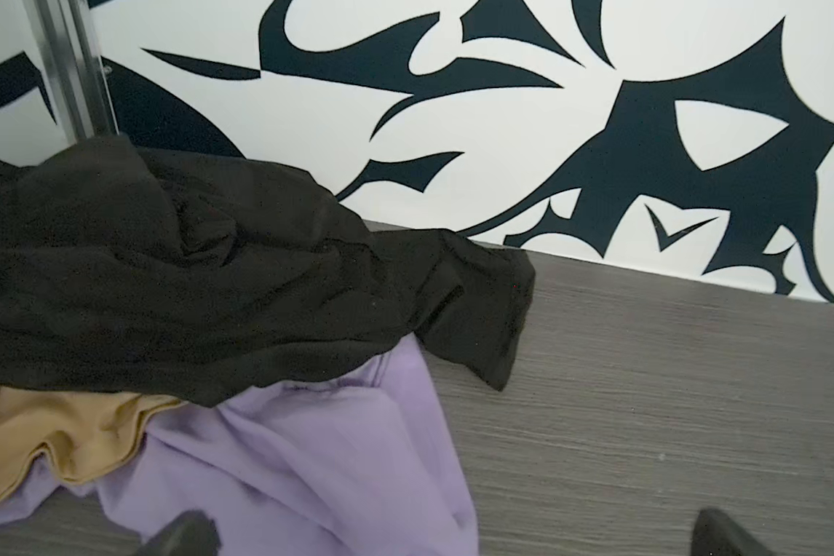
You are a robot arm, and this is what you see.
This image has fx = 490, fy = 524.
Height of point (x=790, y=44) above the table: 22.9 centimeters
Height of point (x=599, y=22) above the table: 21.3 centimeters
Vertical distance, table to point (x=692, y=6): 23.9 centimeters
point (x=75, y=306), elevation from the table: 7.6 centimeters
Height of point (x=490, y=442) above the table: 0.0 centimeters
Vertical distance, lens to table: 31.1 centimeters
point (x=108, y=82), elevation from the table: 8.2 centimeters
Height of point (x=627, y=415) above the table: 0.0 centimeters
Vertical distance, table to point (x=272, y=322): 5.6 centimeters
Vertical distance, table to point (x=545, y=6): 21.5 centimeters
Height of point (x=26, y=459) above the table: 3.7 centimeters
